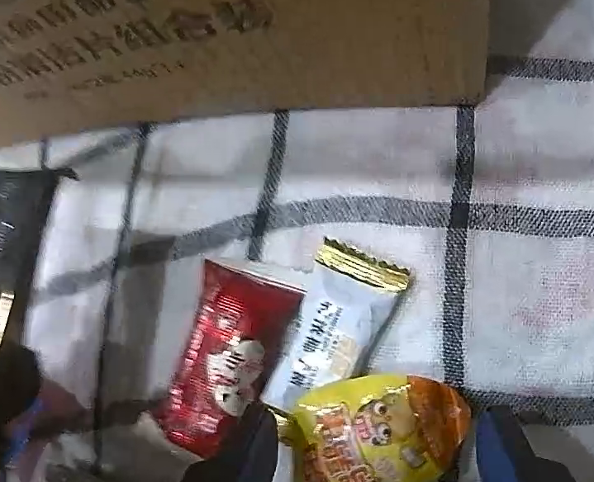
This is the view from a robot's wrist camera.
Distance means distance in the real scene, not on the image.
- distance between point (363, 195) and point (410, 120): 1 inch.
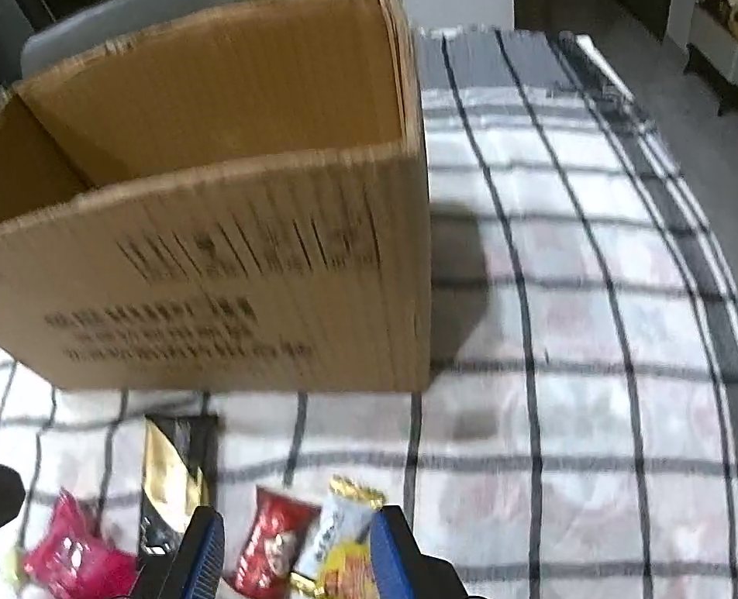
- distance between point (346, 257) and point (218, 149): 7 inches.
